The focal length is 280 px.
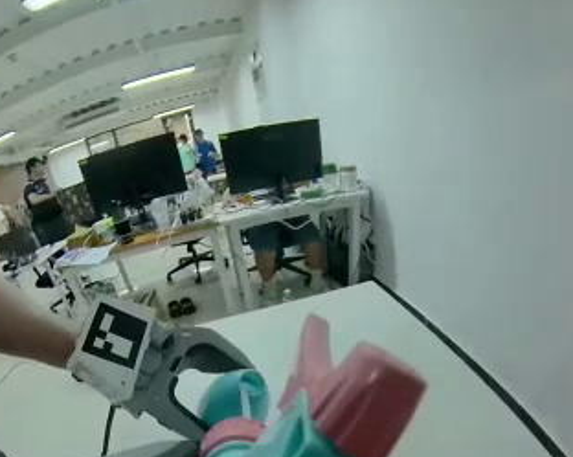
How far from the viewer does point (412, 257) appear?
1583 mm

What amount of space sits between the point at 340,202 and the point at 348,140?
0.565m

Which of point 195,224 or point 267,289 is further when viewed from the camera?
point 267,289

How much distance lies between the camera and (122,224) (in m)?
1.386

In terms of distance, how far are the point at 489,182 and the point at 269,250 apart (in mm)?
1322

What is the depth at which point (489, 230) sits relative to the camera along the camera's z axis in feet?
3.446

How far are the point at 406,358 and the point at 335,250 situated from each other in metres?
1.618

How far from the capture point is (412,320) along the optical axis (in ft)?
1.813

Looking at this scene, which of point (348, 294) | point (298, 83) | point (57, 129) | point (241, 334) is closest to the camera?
point (241, 334)

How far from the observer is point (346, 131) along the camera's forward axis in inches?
78.49

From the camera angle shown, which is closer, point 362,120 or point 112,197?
point 112,197

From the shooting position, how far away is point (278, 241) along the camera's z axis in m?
1.976

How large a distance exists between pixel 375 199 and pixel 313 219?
526 mm

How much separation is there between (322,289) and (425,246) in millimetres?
828

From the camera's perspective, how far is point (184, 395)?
0.400m

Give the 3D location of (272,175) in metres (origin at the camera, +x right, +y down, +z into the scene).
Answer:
(-0.080, -0.323, 1.728)

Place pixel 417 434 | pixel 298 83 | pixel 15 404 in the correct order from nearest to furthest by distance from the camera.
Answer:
pixel 417 434
pixel 15 404
pixel 298 83

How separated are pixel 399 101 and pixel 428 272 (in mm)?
898

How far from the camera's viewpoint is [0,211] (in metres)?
3.793

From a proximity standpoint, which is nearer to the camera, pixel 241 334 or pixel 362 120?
pixel 241 334

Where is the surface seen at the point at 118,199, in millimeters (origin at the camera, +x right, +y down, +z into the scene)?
(-999, -222, 1533)

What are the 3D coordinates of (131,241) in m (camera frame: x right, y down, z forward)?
(-0.869, 0.040, 1.433)

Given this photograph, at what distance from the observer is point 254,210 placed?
1598 mm
